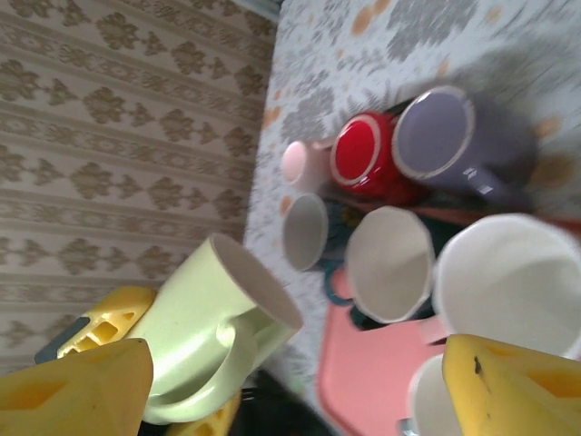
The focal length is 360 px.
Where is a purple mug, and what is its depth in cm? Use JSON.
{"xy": [460, 144], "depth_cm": 25.3}
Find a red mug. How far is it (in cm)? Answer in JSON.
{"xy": [364, 170], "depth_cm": 33.6}
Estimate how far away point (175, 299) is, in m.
0.197
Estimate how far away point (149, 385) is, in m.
0.093
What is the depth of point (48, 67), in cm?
60.3
